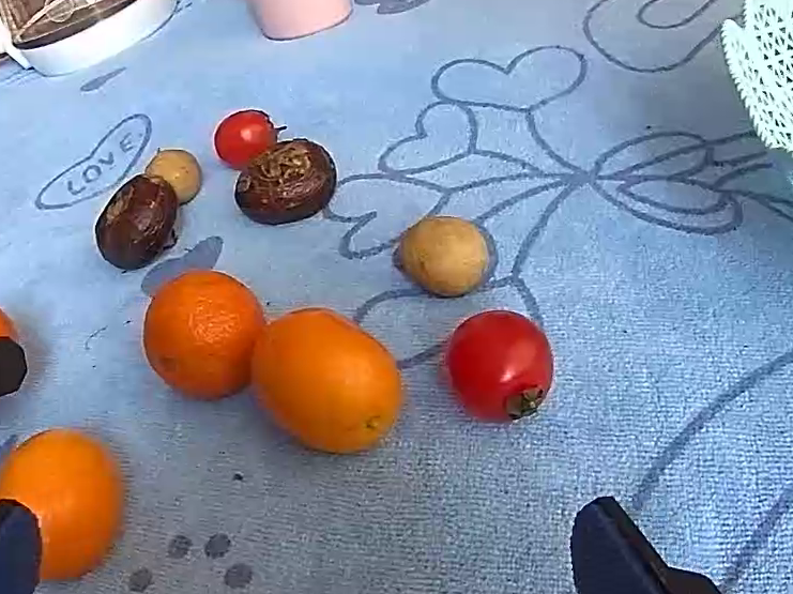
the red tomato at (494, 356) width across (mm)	28
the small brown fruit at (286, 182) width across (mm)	41
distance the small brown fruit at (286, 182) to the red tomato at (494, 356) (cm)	12.2
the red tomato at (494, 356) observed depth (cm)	16.1
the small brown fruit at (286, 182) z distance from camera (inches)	9.8
